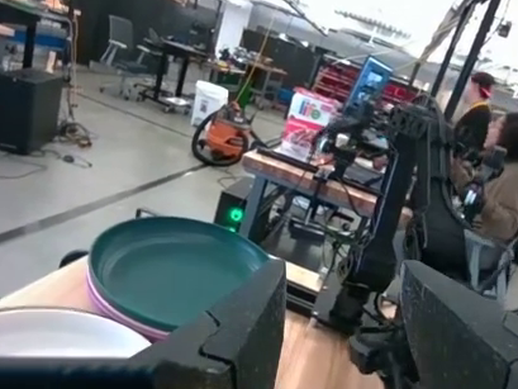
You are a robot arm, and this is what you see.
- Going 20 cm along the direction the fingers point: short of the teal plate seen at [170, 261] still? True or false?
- True
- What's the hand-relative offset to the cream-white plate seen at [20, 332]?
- Left by 24.0 cm, down by 14.6 cm and forward by 16.9 cm
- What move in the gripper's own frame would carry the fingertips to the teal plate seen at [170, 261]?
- Left by 17.5 cm, down by 16.5 cm and forward by 32.6 cm
